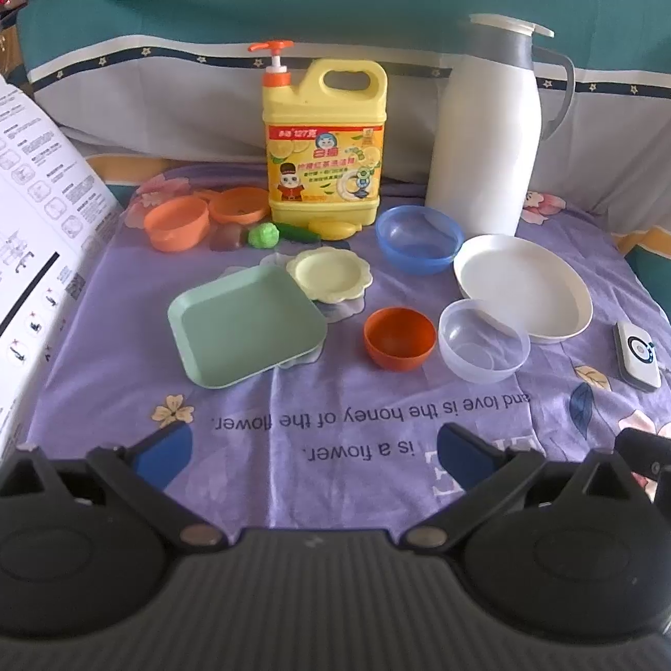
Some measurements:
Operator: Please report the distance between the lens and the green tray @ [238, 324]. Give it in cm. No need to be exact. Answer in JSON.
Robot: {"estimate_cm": 39}
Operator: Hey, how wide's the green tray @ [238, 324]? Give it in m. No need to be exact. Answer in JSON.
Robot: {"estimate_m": 0.14}
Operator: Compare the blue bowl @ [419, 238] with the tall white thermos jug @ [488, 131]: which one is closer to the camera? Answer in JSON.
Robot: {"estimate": "tall white thermos jug"}
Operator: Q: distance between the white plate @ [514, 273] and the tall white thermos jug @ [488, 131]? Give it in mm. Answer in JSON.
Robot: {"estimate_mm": 185}
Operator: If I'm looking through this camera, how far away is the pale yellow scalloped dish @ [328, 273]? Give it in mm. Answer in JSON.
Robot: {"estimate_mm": 448}
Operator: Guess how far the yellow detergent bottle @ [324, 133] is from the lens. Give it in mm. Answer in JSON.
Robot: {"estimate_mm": 416}
